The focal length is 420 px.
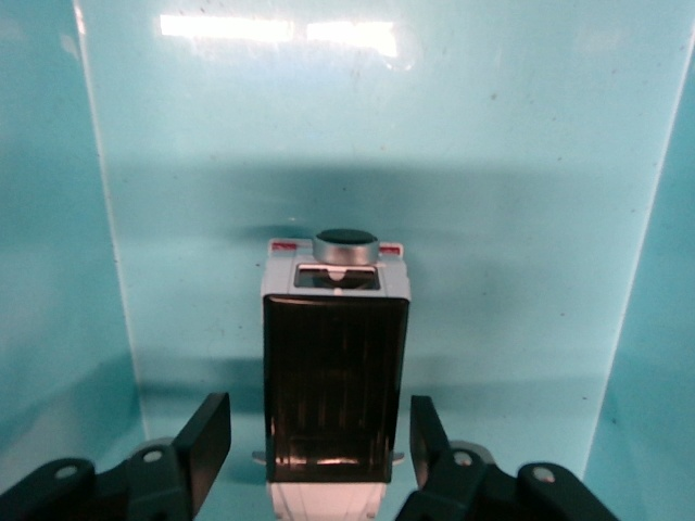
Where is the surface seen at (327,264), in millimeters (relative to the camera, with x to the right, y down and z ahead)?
(-7, 1, 135)

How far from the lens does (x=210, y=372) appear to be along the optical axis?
0.184 metres

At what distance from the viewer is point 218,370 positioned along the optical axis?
0.184 metres

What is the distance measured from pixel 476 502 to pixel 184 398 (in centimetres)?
13.8

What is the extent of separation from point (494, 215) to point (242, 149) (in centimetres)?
10.2

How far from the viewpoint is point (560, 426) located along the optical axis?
205 mm

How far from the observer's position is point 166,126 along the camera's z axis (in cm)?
15.1

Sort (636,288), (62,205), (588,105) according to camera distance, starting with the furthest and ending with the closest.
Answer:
(636,288)
(588,105)
(62,205)

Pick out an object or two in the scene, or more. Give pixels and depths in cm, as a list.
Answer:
- white jeep toy (335, 381): 13.0 cm
- turquoise bin (522, 163): 16.3 cm

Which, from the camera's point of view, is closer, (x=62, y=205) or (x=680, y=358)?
(x=62, y=205)

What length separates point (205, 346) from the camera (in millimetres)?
180

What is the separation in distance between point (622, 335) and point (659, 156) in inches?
3.11

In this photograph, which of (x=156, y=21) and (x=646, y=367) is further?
(x=646, y=367)

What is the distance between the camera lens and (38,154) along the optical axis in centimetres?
12.5

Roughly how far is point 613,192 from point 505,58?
0.232ft

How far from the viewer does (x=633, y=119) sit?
0.160 meters

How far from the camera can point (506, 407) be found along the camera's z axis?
0.200 metres

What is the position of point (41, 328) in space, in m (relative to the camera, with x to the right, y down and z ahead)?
(-0.094, 0.020, 0.127)
